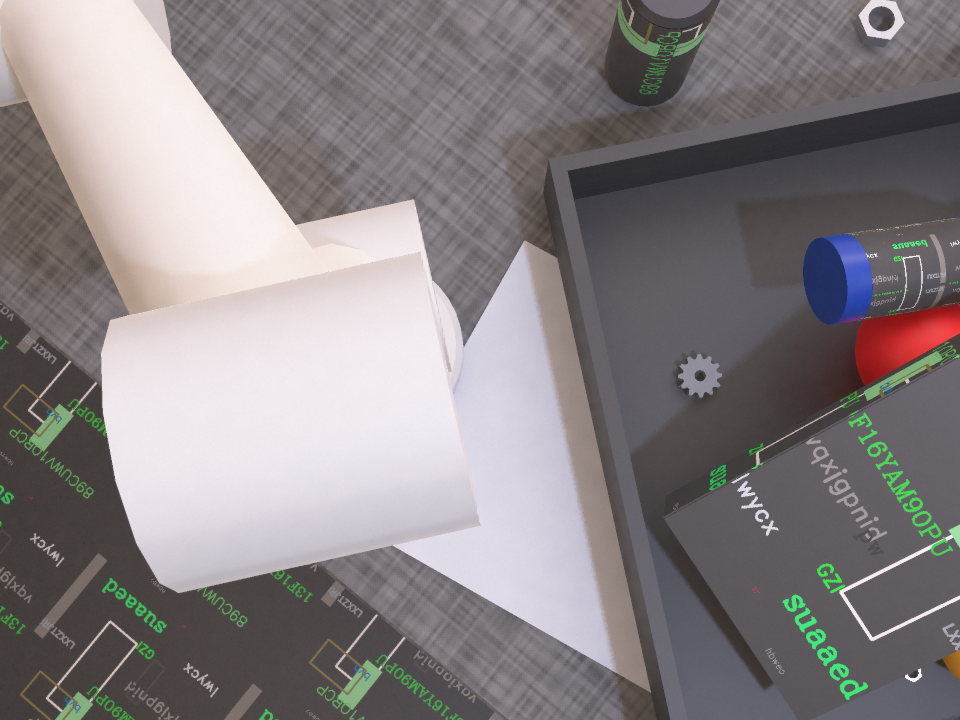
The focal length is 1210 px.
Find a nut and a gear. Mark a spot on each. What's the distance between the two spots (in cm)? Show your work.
Nut: at (883, 11), depth ≈ 78.1 cm
Gear: at (707, 376), depth ≈ 74.6 cm
Offset in the image plane ≈ 26.4 cm
Depth offset = 78.1 - 74.6 = 3.5 cm
Distance = √(offset in the image plane² + depth offset²) = √(26.4² + 3.5²) = 26.6 cm
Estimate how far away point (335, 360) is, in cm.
32.7
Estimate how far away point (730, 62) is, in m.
0.79
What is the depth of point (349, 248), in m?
0.54
